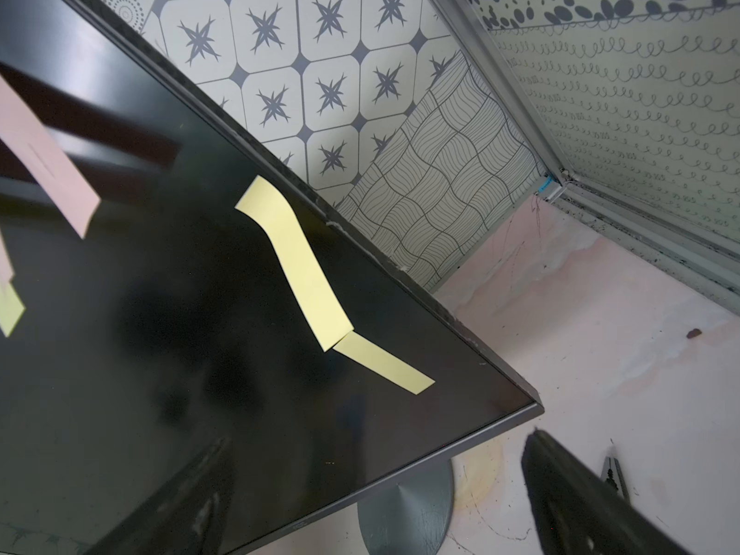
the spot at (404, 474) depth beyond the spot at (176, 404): 7 cm.
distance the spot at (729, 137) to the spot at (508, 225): 33 cm.
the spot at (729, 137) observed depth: 25 cm.
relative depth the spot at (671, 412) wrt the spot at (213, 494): 22 cm.
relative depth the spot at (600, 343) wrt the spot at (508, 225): -20 cm.
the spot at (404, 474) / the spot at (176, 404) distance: 21 cm.
